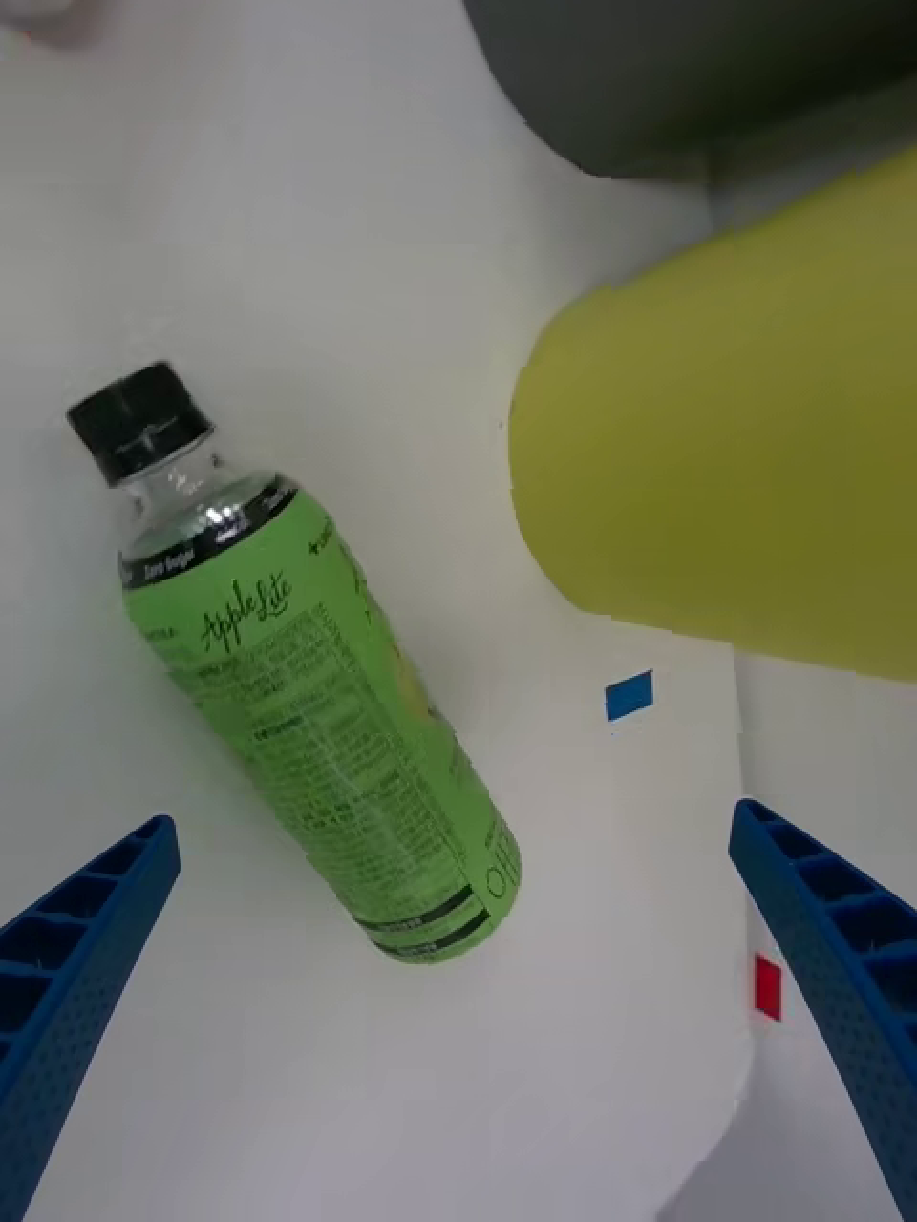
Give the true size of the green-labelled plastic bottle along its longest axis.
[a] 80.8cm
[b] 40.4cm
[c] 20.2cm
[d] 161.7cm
[c]
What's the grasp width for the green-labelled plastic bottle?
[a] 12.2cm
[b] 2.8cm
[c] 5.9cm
[c]
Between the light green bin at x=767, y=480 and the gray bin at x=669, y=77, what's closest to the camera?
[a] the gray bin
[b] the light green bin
[b]
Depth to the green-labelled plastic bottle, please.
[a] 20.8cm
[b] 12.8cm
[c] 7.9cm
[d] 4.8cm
[a]
